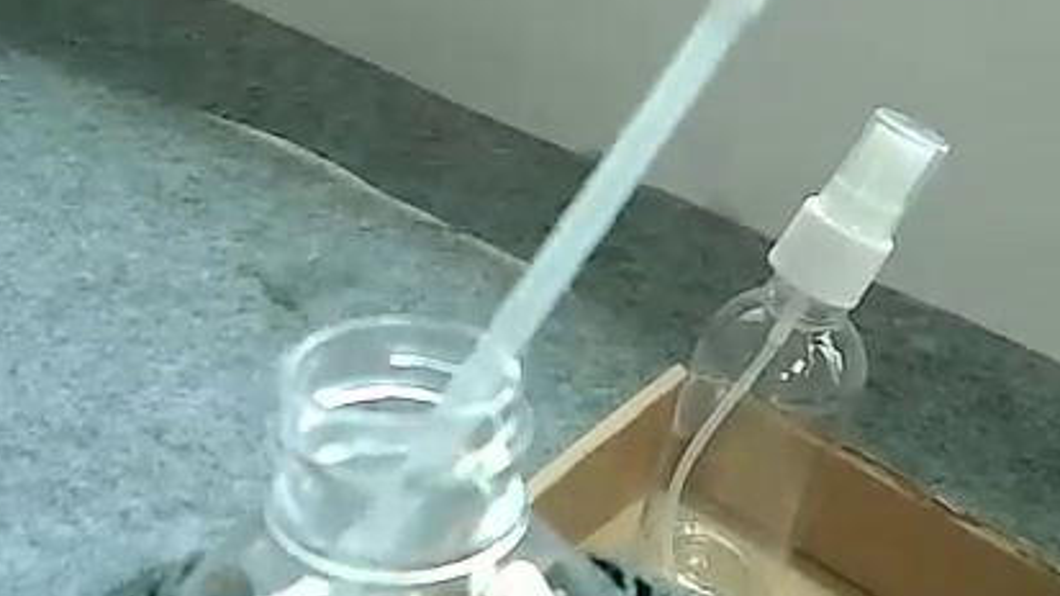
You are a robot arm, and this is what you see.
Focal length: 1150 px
I'd like the real length of the cap at (835,245), please. Tell me briefly.
Answer: Maybe 4.3 centimetres.
Would the cap at (835,245) go between two walls 4 centimetres apart? Write 1 for yes and 0 for no.
Answer: 1
